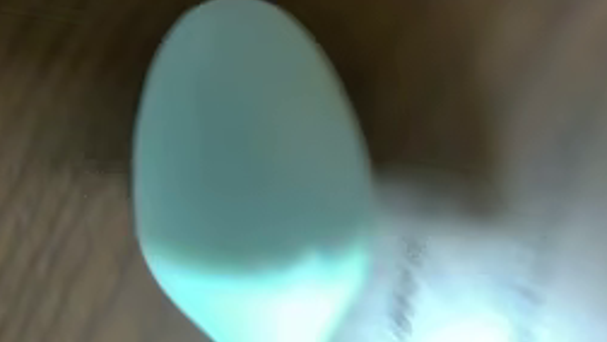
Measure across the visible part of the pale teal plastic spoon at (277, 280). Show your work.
Real size ≈ 3.0 cm
Edge pixels: (157, 280), (362, 280)
Size in pixels = 362 - 157 = 205 px
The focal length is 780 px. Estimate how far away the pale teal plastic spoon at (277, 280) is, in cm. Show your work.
Depth = focal length × real size / size in pixels = 780 × 3.0 / 205 = 11.4 cm
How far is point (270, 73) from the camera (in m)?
0.109
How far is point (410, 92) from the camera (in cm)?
11.3
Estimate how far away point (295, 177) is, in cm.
11.0
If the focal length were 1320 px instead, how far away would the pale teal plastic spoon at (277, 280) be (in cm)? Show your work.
Depth = focal length × real size / size in pixels = 1320 × 3.0 / 205 = 19.3 cm
